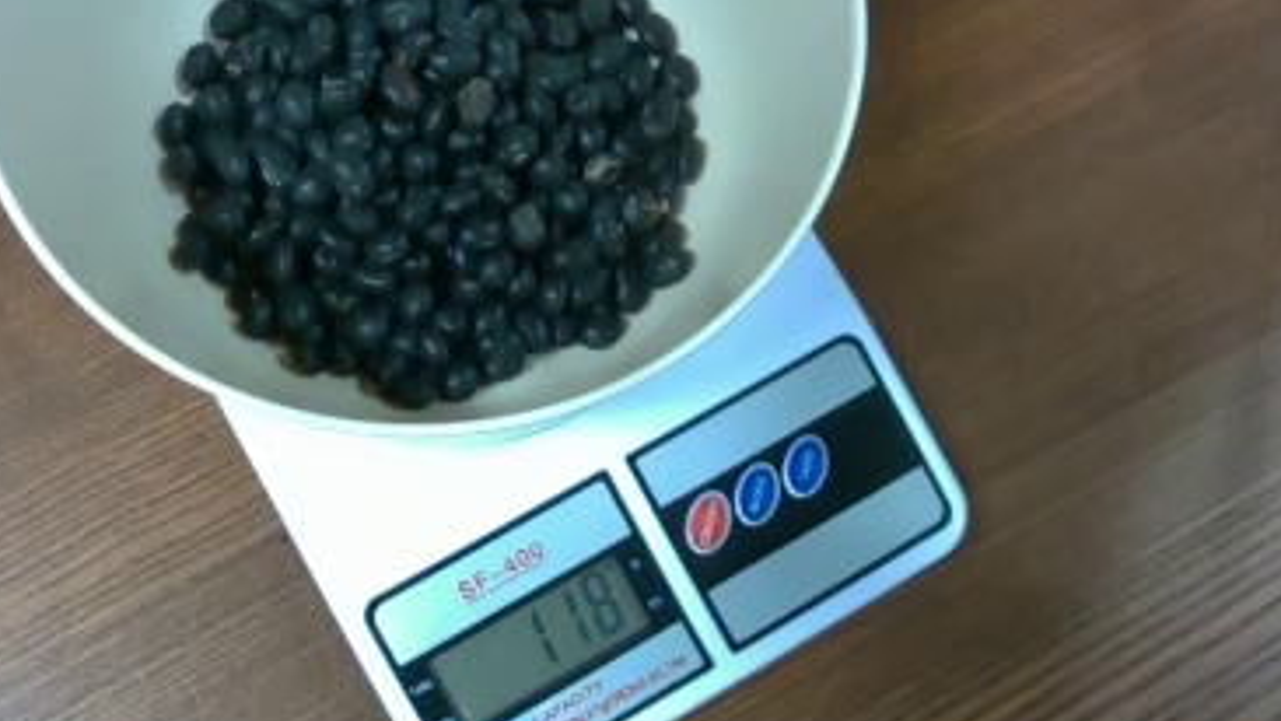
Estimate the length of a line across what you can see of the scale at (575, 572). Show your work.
True size: about 15.1 cm
Edges: (343, 625), (873, 334)
Size in pixels = sqrt((873 - 343)^2 + (625 - 334)^2) = 605 px
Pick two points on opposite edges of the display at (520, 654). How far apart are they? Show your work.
True size: about 5.1 cm
Edges: (448, 698), (631, 588)
Size in pixels = sqrt((631 - 448)^2 + (698 - 588)^2) = 214 px
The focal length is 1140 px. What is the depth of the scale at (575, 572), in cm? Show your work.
Distance from the camera = focal length * true size / size in pixels = 1140 * 15.1 / 605 = 28.5 cm
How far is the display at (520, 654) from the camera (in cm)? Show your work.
Distance from the camera = focal length * true size / size in pixels = 1140 * 5.1 / 214 = 27.2 cm
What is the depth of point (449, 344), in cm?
25.3
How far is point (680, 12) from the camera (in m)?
0.276
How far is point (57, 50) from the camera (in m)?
0.230
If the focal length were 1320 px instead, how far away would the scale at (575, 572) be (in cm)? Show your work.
Distance from the camera = focal length * true size / size in pixels = 1320 * 15.1 / 605 = 32.9 cm
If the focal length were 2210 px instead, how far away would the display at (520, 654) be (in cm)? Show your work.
Distance from the camera = focal length * true size / size in pixels = 2210 * 5.1 / 214 = 52.7 cm
